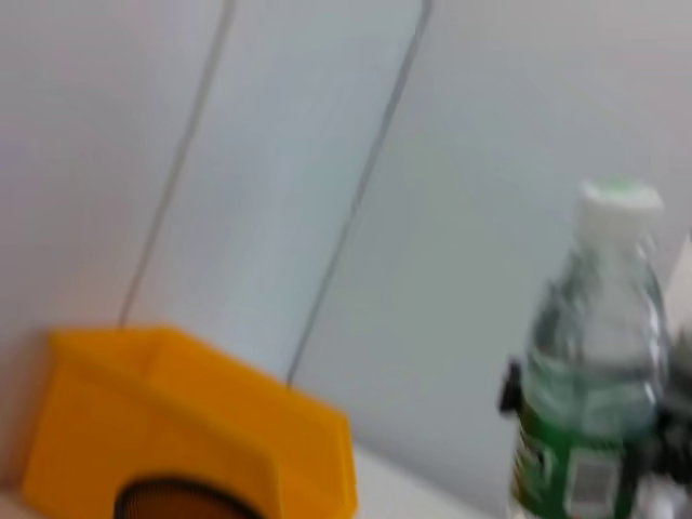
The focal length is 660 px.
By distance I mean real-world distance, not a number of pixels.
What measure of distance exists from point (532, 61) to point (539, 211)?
0.606ft

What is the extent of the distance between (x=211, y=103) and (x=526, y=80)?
456 mm

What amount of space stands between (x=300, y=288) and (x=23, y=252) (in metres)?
0.443

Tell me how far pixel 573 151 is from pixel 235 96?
0.455 m

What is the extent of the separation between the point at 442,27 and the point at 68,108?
1.872 ft

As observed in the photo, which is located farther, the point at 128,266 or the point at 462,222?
the point at 462,222

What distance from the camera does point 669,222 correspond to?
0.791 metres

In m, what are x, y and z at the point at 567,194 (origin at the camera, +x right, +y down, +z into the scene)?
(0.282, -0.084, 0.818)

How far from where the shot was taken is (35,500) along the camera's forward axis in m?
0.467

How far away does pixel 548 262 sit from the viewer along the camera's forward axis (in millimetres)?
828

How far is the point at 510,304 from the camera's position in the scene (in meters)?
0.842

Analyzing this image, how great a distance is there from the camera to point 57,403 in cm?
45.9

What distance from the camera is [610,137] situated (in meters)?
0.798

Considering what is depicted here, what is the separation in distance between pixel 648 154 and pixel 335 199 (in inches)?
14.76

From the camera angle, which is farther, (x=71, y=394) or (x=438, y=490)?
(x=438, y=490)

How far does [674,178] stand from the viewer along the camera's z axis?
784mm

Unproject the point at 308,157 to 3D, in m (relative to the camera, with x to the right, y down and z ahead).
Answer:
(-0.032, -0.113, 0.709)

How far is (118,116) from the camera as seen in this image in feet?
1.460

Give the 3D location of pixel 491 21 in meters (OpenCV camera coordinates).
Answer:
(0.191, -0.302, 0.829)

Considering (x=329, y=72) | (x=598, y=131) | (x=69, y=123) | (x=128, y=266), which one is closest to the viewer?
(x=69, y=123)

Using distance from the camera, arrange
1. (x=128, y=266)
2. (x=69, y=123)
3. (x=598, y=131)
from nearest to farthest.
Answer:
(x=69, y=123), (x=128, y=266), (x=598, y=131)

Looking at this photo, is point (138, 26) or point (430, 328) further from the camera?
point (430, 328)

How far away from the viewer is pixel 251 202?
2.099 feet
